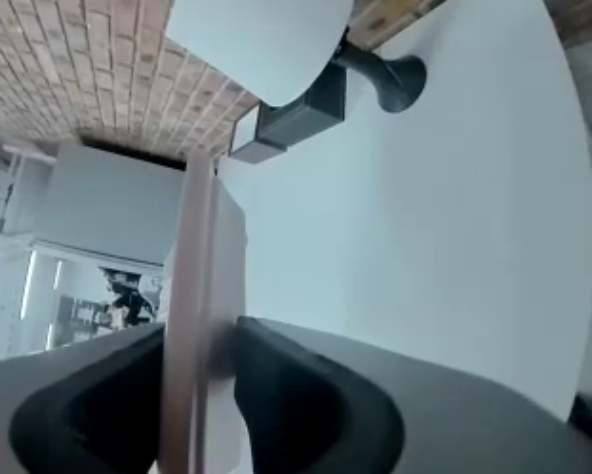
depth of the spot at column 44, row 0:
30.0 cm
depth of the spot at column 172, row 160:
141.2 cm
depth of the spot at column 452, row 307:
35.9 cm
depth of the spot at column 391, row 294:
43.7 cm
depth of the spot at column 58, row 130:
105.5 cm
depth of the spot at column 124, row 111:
82.3 cm
